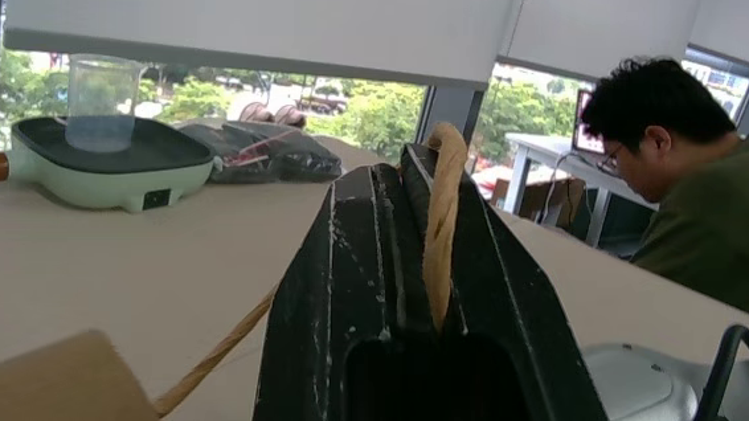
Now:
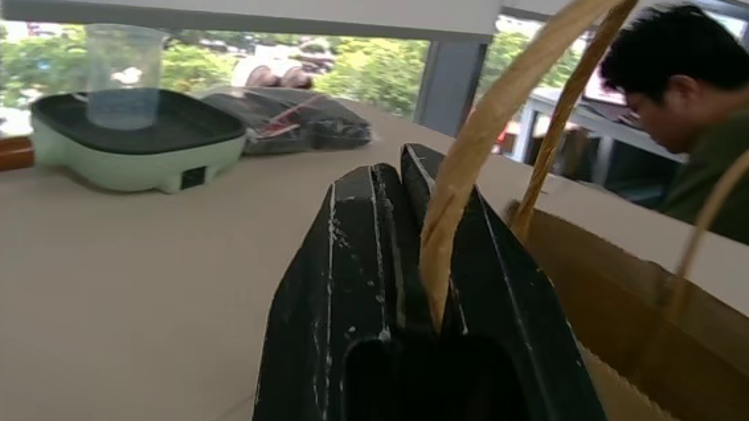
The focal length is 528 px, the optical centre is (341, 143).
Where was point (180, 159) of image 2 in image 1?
[144, 181]
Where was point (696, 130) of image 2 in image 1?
[670, 181]
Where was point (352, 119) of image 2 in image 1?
[322, 154]
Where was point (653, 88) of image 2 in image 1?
[628, 136]
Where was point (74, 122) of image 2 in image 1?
[51, 142]
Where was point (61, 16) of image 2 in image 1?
[61, 47]
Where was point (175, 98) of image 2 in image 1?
[153, 126]
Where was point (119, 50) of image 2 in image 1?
[98, 79]
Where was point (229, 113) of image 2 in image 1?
[200, 141]
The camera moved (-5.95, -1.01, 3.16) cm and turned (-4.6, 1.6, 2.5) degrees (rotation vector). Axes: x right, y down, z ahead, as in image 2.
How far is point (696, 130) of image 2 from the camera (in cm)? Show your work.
Same point in image 1: (670, 181)
Lens distortion: small
Corrected for the turn = (670, 181) rotated by (4.6, -1.6, -2.5) degrees = (650, 124)
Disparity in x = 650 - 696 = -46 px
Pixels from centre = 650 - 341 = 309 px
Depth = (focal length * move right - pixels from centre * move ahead) / disparity = (528 * (-5.95) - 309 * 3.16) / (-46) = (-3141.6 - 976.44) / (-46) = -4118.04 / (-46) = 89.5 cm
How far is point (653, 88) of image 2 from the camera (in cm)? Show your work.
Same point in image 1: (628, 136)
Lens distortion: small
Corrected for the turn = (628, 136) rotated by (4.6, -1.6, -2.5) degrees = (609, 82)
Disparity in x = 609 - 653 = -44 px
Pixels from centre = 609 - 341 = 268 px
Depth = (focal length * move right - pixels from centre * move ahead) / disparity = (528 * (-5.95) - 268 * 3.16) / (-44) = (-3141.6 - 846.88) / (-44) = -3988.48 / (-44) = 90.6 cm
